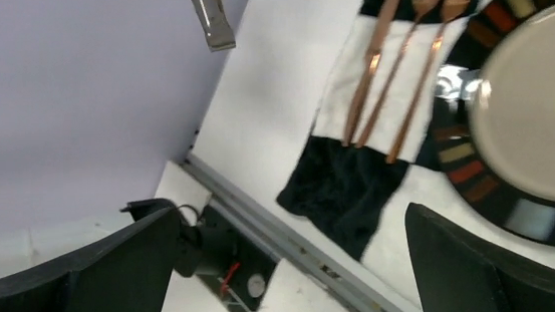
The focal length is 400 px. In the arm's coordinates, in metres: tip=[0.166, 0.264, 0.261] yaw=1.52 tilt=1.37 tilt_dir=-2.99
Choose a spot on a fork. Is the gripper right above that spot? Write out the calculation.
Fork: at (457, 1)
Spot straight below the gripper: (511, 274)
Gap right in the picture ≈ 0.009 m, ignoring height (the point only appears left of the landing spot because of the viewpoint)
Gap up in the picture ≈ 0.257 m
Picture right, in the arm's axes = (cos(yaw), sin(yaw)) = (cos(1.52), sin(1.52)) = (0.051, 0.999)
Picture up, in the arm's axes = (-sin(yaw), cos(yaw)) = (-0.999, 0.051)
Move = gap right × picture right + gap up × picture up = 0.009 × (0.051, 0.999) + 0.257 × (-0.999, 0.051) = (-0.256, 0.022) m
Goal = tip + move = (0.166, 0.264) + (-0.256, 0.022) = (-0.090, 0.286) m
Distance to move = √((-0.256)² + 0.022²) = 0.257 m
Lined up (within 0.02 m)? 0.257 ≥ 0.02, so no
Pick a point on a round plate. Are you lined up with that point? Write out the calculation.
Round plate: at (528, 120)
Spot straight below the gripper: (511, 274)
Gap right in the picture ≈ 0.039 m
Gap up in the picture ≈ 0.112 m
Picture right, in the arm's axes = (cos(yaw), sin(yaw)) = (cos(1.52), sin(1.52)) = (0.051, 0.999)
Picture up, in the arm's axes = (-sin(yaw), cos(yaw)) = (-0.999, 0.051)
Move = gap right × picture right + gap up × picture up = 0.039 × (0.051, 0.999) + 0.112 × (-0.999, 0.051) = (-0.110, 0.045) m
Goal = tip + move = (0.166, 0.264) + (-0.110, 0.045) = (0.056, 0.309) m
Distance to move = √((-0.110)² + 0.045²) = 0.119 m
Lined up (within 0.02 m)? 0.119 ≥ 0.02, so no
